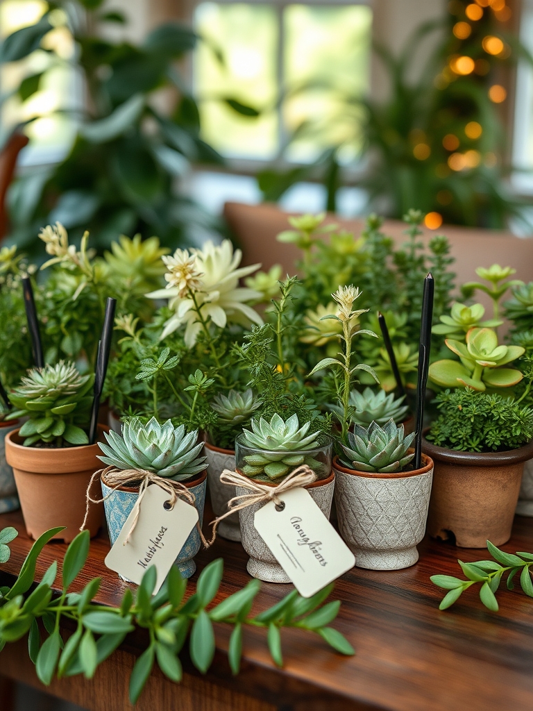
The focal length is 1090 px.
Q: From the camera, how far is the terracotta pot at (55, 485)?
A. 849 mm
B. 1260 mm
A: A
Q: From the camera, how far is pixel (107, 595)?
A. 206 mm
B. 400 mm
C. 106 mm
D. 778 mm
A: D
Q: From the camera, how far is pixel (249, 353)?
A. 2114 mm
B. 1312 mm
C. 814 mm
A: C
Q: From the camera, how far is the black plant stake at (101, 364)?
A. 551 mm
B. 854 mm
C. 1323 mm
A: B
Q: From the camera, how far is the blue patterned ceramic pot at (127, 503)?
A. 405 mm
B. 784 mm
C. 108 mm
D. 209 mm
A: B
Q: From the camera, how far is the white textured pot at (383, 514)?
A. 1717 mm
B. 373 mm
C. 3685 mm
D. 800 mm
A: D
